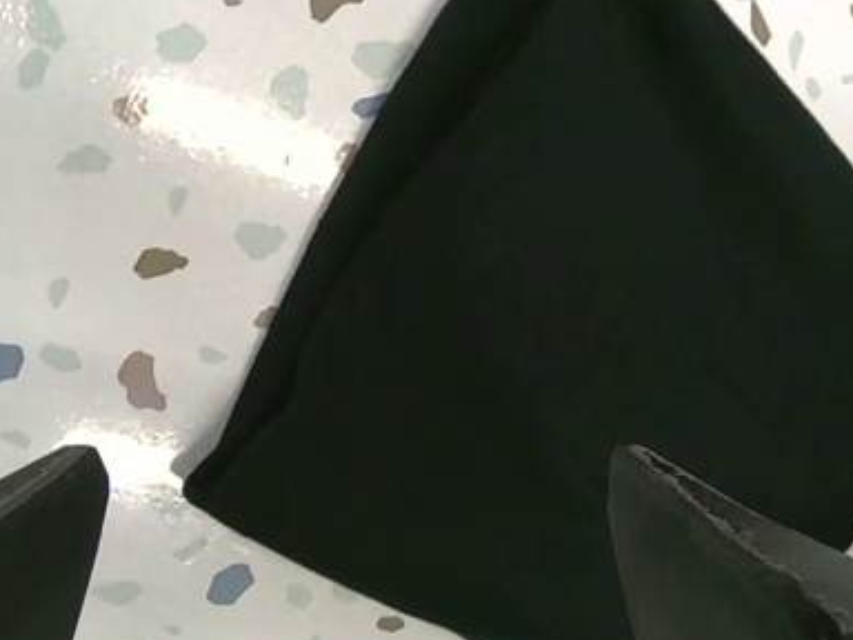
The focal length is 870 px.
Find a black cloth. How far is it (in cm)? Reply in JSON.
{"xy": [596, 238], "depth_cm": 29.7}
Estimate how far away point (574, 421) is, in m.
0.31
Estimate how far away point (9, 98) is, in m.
0.23
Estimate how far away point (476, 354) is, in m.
0.29
